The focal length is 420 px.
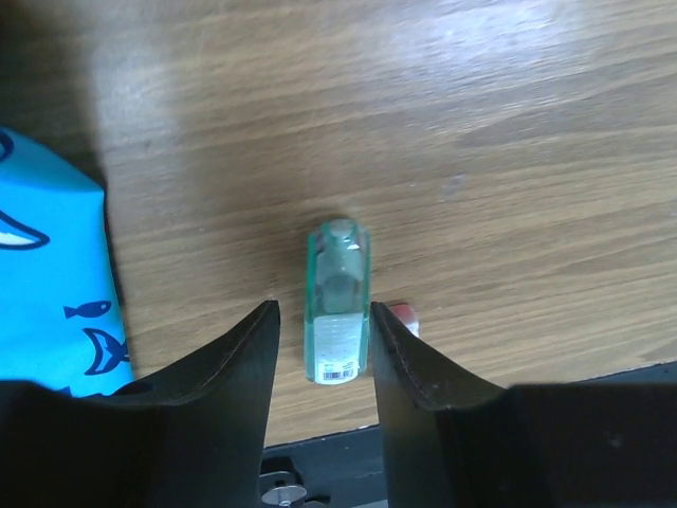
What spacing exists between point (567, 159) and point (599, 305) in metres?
0.100

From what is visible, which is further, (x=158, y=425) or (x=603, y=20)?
(x=603, y=20)

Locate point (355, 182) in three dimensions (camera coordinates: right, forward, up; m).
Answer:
(0.005, 0.132, 0.024)

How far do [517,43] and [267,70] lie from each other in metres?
0.068

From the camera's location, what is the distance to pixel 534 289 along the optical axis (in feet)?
0.609

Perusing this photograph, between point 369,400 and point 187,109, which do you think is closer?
point 187,109

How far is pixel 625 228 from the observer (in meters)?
0.169

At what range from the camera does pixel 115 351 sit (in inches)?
5.95

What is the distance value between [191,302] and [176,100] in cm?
7.6

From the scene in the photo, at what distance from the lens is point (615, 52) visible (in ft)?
0.384

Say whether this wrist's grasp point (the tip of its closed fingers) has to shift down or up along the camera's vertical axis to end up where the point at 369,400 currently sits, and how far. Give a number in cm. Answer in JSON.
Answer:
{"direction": "down", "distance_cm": 5.9}

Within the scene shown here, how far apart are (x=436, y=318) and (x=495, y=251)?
0.042 metres

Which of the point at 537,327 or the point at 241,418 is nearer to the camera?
the point at 241,418

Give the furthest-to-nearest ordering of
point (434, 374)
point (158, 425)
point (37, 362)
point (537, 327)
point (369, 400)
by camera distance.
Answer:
1. point (369, 400)
2. point (537, 327)
3. point (37, 362)
4. point (434, 374)
5. point (158, 425)

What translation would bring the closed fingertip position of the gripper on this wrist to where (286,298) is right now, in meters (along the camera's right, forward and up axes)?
(-0.015, 0.013, 0.003)

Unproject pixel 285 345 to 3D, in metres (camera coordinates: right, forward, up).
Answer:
(-0.025, 0.181, -0.038)

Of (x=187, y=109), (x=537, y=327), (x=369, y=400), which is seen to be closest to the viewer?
(x=187, y=109)

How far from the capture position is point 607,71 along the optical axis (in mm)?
121

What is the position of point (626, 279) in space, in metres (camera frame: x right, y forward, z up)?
(0.135, 0.194, -0.010)

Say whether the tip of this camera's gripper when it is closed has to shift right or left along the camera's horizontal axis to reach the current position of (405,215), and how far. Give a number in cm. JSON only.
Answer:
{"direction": "right", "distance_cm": 2.9}

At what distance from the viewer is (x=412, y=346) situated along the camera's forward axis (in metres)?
0.100

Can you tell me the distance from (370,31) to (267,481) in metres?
0.265

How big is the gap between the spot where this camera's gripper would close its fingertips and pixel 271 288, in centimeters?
2.3

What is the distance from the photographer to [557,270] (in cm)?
18.0

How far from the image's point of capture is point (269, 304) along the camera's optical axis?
0.468 ft

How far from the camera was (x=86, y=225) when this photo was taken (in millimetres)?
118

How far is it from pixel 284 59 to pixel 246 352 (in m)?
0.073
